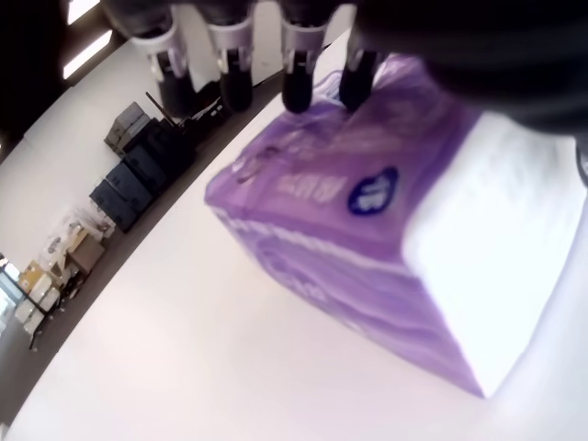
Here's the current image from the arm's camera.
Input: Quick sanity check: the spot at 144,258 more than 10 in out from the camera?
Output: yes
